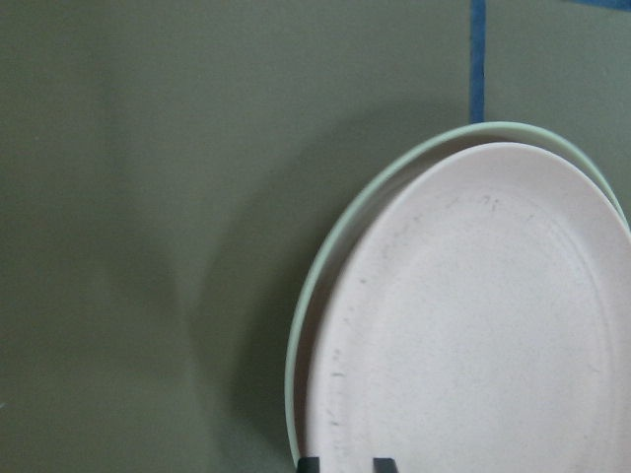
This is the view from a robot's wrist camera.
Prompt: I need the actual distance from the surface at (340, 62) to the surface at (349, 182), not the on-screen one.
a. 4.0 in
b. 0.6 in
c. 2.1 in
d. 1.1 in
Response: c. 2.1 in

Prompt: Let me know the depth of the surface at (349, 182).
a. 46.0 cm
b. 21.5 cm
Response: b. 21.5 cm

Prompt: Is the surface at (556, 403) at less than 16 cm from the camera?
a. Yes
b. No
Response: b. No

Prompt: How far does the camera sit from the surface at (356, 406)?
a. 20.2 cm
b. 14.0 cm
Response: a. 20.2 cm

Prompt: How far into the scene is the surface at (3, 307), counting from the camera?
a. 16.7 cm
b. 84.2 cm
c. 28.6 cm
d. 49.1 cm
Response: a. 16.7 cm

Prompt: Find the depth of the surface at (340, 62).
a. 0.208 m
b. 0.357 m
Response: a. 0.208 m

